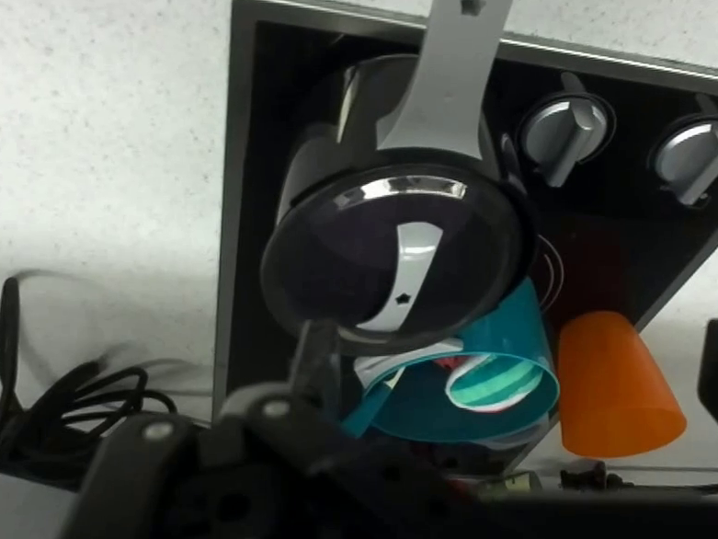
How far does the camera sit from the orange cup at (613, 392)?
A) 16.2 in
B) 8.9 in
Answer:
A
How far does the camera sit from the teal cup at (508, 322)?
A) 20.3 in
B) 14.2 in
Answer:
B
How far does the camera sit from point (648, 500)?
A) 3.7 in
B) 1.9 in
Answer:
A
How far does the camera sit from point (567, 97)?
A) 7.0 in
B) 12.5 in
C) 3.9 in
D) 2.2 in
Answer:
B
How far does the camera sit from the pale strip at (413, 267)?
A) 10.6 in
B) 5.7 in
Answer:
A
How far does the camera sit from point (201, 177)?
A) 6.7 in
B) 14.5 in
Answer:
B
